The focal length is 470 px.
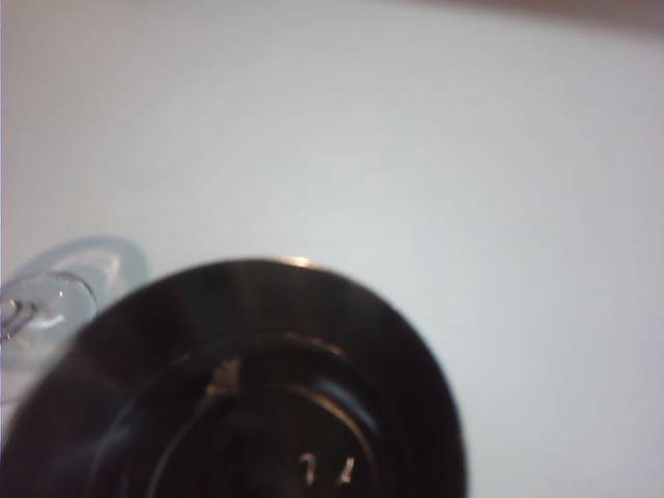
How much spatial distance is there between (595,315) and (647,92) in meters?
0.196

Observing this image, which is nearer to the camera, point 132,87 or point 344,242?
point 344,242

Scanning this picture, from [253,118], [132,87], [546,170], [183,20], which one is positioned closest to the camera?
[546,170]

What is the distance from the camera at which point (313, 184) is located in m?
0.292

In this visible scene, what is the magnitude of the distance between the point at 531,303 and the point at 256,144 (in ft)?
0.663

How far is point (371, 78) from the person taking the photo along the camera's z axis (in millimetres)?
365

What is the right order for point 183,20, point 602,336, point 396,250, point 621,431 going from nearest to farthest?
point 621,431
point 602,336
point 396,250
point 183,20

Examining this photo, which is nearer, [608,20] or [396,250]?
[396,250]

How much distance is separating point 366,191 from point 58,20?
0.427m

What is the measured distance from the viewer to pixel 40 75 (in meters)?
0.417

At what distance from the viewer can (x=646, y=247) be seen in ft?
0.786

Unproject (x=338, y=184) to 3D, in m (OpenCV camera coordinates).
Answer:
(0.000, -0.039, 0.290)

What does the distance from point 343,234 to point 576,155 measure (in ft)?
0.498

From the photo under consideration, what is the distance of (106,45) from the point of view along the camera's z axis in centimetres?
44.3

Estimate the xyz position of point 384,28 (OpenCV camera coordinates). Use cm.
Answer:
(4.1, -19.2, 41.6)

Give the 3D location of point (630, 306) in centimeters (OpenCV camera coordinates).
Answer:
(13.5, 2.7, 21.9)

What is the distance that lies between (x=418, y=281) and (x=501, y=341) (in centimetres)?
4.8

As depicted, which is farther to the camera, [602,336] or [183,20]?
[183,20]

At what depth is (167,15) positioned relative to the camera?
476 millimetres

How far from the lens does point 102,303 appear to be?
24.5 cm

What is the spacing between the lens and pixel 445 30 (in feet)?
1.323

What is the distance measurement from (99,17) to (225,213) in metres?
0.350

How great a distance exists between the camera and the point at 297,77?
0.376 meters
